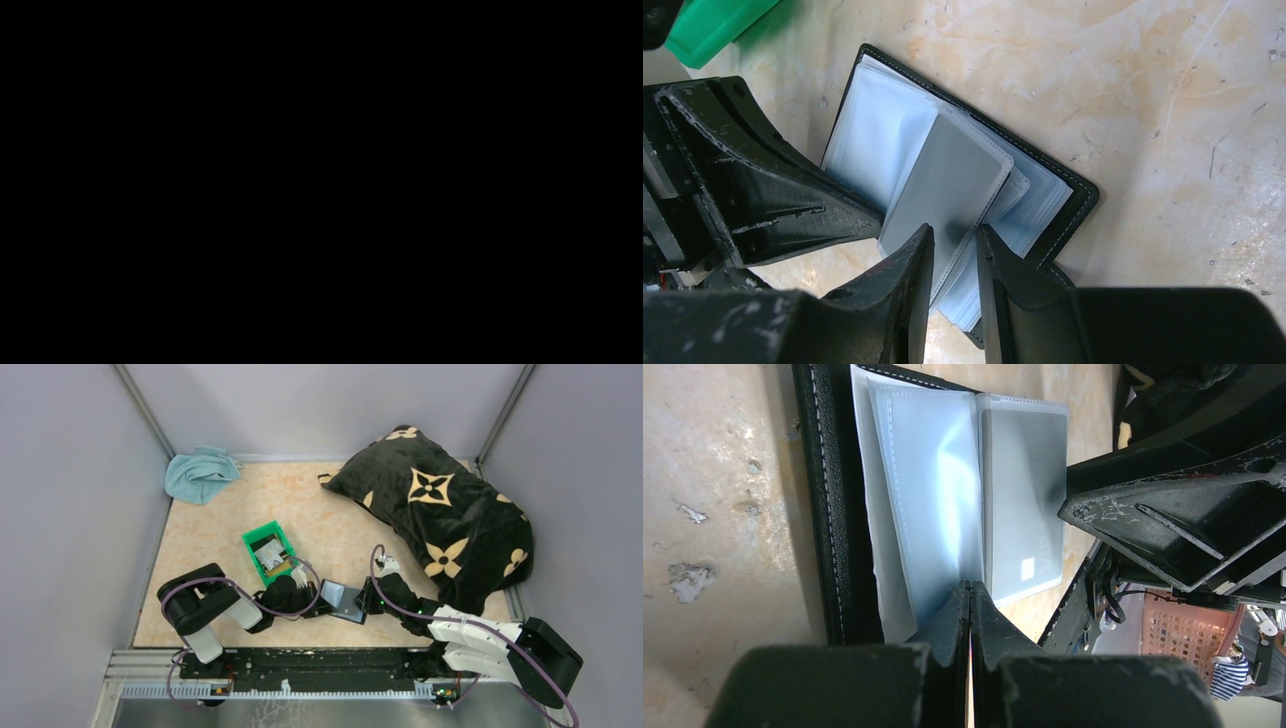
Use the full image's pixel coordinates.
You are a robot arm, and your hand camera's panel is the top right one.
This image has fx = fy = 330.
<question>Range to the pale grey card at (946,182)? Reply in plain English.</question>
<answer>In this image, the depth of the pale grey card at (946,182) is roughly 6.4 inches.</answer>
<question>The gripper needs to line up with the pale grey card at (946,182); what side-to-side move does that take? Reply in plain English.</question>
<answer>To line the gripper up with the pale grey card at (946,182), it needs to move 0.2 inches left.</answer>
